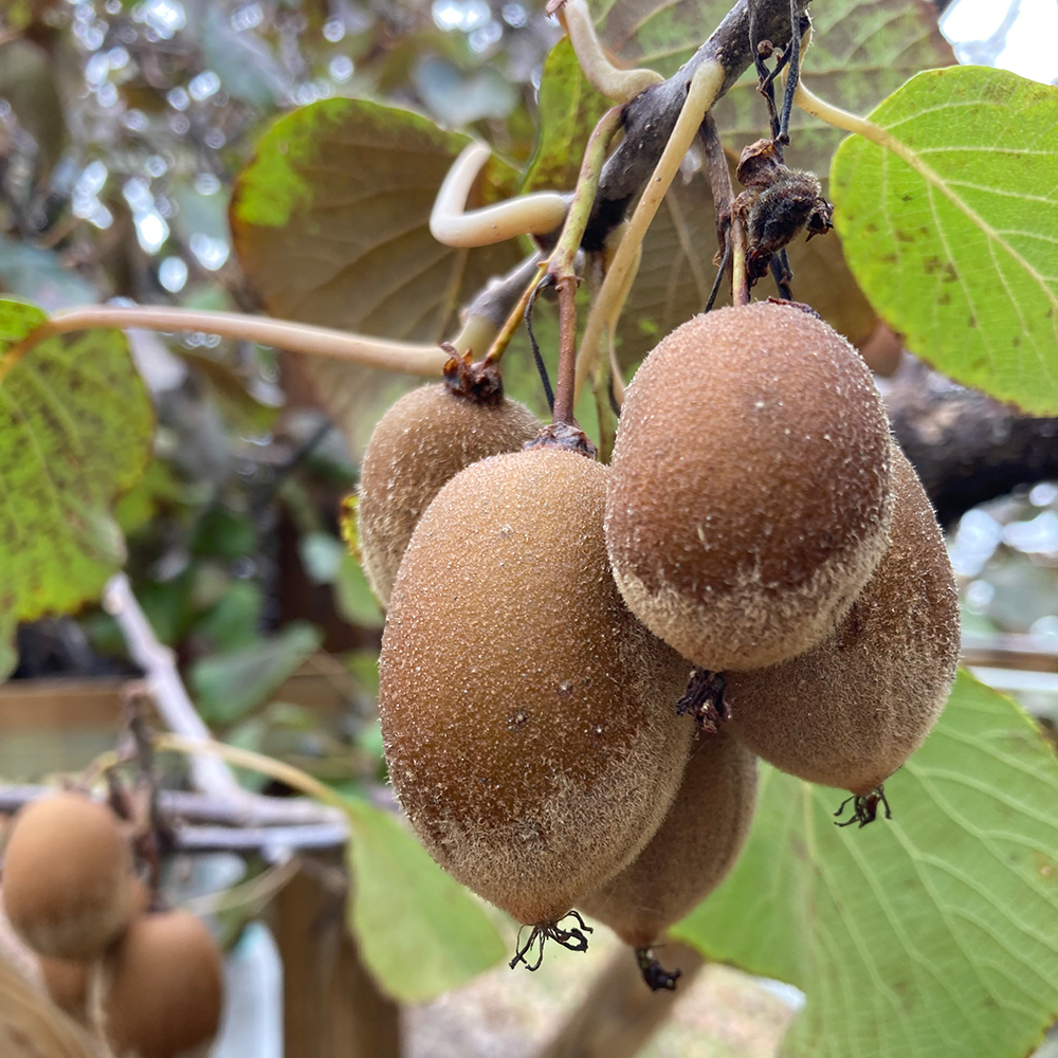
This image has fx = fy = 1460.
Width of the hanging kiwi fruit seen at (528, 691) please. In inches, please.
About 1.5 in.
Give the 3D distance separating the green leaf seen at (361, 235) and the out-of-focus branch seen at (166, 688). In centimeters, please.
I get 23.0 cm.
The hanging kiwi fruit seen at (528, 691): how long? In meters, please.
That's around 0.062 m.
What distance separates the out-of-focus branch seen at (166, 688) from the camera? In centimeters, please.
I'd say 49.7 cm.
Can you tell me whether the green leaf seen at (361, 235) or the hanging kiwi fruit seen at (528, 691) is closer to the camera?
Closer: the hanging kiwi fruit
